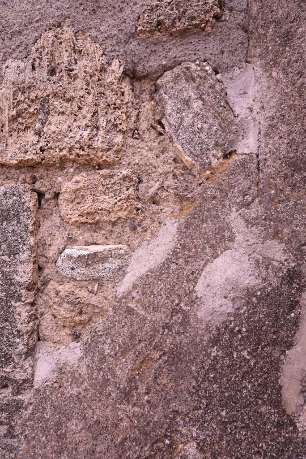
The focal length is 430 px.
Input: So how far away from us is the elongated stone fragment in this picture, in inches? Answer in JSON.
Output: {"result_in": 42.3}
Input: Does the porous tuff stone at [195, 112] sit beyond the 100 in mark from the camera? Answer in JSON.
Output: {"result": false}
Input: What distance is pixel [160, 319] from the camera at, in inches? Answer in JSON.
Output: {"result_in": 39.6}
Input: Is the gap between the camera and pixel [165, 271] smaller than 20 in? Answer in JSON.
Output: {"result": false}
Input: Give an estimate of the distance between the porous tuff stone at [195, 112] and the elongated stone fragment at [94, 262]. (in inches) Answer in JSON.
Output: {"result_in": 18.0}
Input: How far does pixel [121, 189] sit from pixel [153, 63], in inches? Answer in JSON.
Output: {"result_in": 13.3}
Input: How far from the camera would you say pixel [153, 63] is, in inches? Answer in JSON.
Output: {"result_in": 43.3}
Input: For this image, determine the depth of pixel [121, 189]. (in inches) Answer in JSON.
Output: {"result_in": 42.8}
